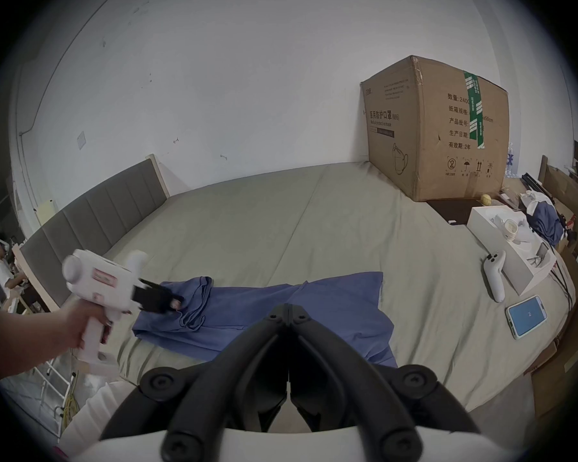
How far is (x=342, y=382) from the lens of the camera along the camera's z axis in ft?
0.148

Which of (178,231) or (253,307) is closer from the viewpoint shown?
(253,307)

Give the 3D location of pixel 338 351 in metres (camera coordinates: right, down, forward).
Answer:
(0.019, 0.048, 0.060)

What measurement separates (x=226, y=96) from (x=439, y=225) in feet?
4.077

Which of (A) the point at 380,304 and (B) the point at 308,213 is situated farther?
(B) the point at 308,213

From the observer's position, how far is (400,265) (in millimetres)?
339

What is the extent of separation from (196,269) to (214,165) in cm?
93.4

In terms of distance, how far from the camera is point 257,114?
3.110 ft

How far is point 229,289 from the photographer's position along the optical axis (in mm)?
357

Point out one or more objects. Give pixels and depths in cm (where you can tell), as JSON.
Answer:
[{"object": "white wall", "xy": [245, 83], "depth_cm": 83.7}, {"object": "phone", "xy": [527, 316]}, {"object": "white controller", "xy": [494, 276]}, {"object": "shirt", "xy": [255, 303], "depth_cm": 31.1}]

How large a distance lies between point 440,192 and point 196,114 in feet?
4.528

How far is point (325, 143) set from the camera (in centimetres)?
102.3

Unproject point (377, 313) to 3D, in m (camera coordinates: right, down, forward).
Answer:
(0.139, 0.130, 0.247)

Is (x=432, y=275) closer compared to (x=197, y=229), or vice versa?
(x=432, y=275)

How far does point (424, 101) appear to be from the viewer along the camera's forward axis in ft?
1.170

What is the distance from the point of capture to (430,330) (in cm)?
21.1

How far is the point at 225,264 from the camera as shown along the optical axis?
0.441 metres

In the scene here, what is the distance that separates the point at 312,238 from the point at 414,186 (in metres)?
0.422
